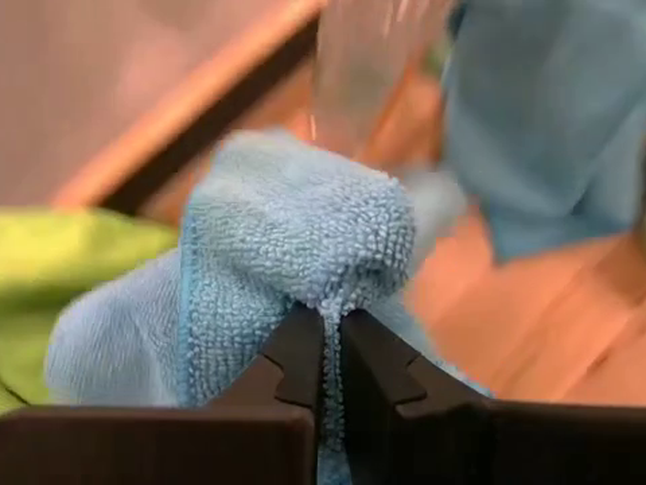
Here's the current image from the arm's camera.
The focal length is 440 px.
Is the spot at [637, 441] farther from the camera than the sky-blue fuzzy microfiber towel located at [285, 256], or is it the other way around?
I'd go with the sky-blue fuzzy microfiber towel located at [285, 256].
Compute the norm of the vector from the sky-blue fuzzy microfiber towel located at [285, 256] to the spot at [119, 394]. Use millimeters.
72 mm or so.
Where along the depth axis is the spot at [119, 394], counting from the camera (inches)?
5.0 in or so.
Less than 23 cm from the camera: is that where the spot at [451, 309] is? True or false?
False
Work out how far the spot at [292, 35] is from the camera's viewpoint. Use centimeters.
I'd say 30.3 cm.
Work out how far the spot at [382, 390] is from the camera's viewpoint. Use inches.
The depth is 2.6 in.
